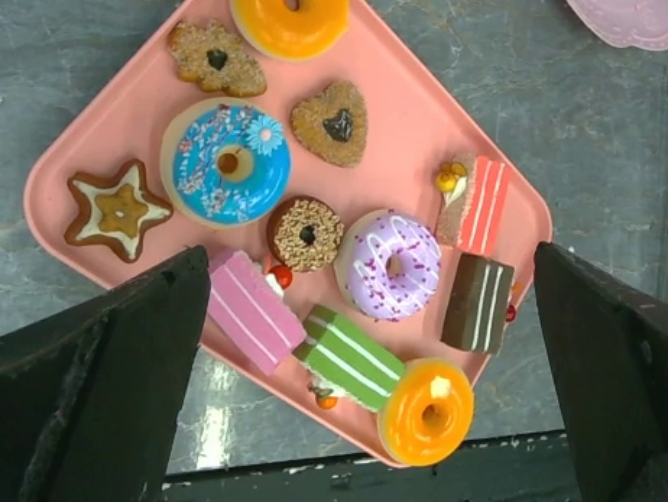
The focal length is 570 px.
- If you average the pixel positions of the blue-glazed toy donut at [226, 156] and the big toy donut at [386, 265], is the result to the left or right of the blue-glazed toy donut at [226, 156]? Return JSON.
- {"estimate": "right"}
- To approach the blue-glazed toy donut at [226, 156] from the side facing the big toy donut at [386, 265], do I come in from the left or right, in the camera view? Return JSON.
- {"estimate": "right"}
